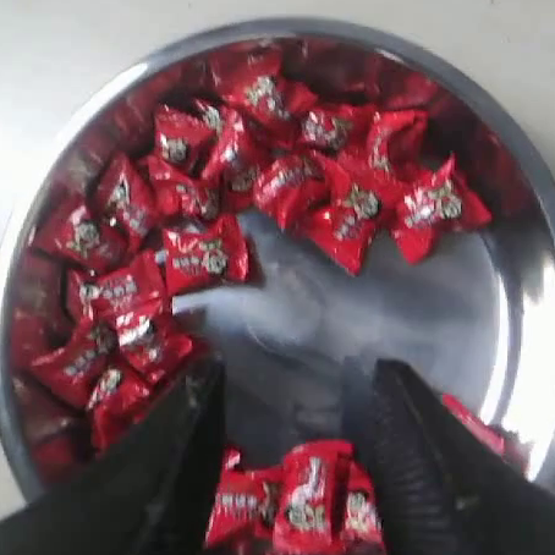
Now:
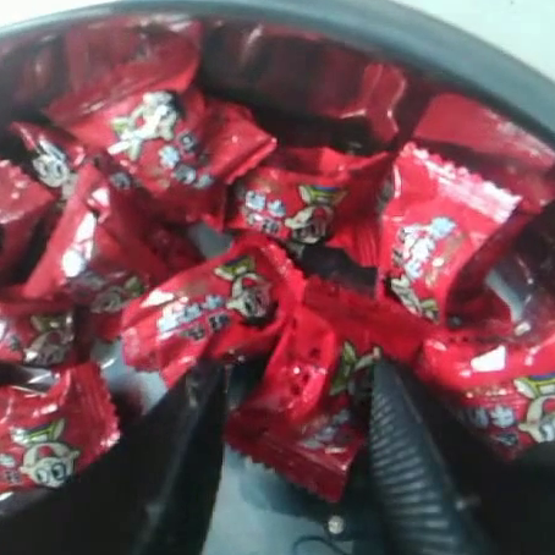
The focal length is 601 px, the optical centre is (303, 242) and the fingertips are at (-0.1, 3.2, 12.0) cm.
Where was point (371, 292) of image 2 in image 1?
[364, 169]
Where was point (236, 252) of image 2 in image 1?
[301, 153]
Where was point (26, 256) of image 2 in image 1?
[198, 163]
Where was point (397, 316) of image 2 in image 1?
[375, 173]
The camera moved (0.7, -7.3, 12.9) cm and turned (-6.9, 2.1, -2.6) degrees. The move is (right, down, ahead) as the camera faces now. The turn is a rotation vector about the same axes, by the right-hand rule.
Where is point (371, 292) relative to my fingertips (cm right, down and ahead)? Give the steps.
In image 1: (364, 169)
Lens distortion: small
Corrected for the turn = (364, 169) rotated by (6.9, -2.1, 2.6) degrees = (348, 97)
Disparity in y = 97 - 292 = -195 px
Pixels from centre = 97 - 242 = -145 px
Depth = (focal length · move down - pixels from centre · move ahead) / disparity = (601 · (-7.3) - (-145) · 12.9) / (-195) = (-4387.3 - (-1870.5)) / (-195) = -2516.8 / (-195) = 12.9 cm
Right of the camera = (x - centre x) · depth / focal length = (371 - 303) · 12.9 / 601 = 1.5 cm
Down from the camera = (y - centre y) · depth / focal length = (292 - 242) · 12.9 / 601 = 1.1 cm
From the fingertips = (right, down, depth) - fingertips = (1.5, 1.1, 12.9) - (-0.1, 3.2, 12.0) = (1.6, -2.1, 0.9) cm
Between the fingers? no
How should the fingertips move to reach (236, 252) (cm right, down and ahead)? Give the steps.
In image 1: (301, 153)
Lens distortion: small
Corrected for the turn = (301, 153) rotated by (6.9, -2.1, 2.6) degrees = (284, 77)
Disparity in y = 77 - 252 = -175 px
Pixels from centre = 77 - 242 = -165 px
Depth = (focal length · move down - pixels from centre · move ahead) / disparity = (601 · (-7.3) - (-165) · 12.9) / (-175) = (-4387.3 - (-2128.5)) / (-175) = -2258.8 / (-175) = 12.9 cm
Right of the camera = (x - centre x) · depth / focal length = (236 - 303) · 12.9 / 601 = -1.4 cm
Down from the camera = (y - centre y) · depth / focal length = (252 - 242) · 12.9 / 601 = 0.2 cm
From the fingertips = (right, down, depth) - fingertips = (-1.4, 0.2, 12.9) - (-0.1, 3.2, 12.0) = (-1.3, -3.0, 0.9) cm
Between the fingers? no
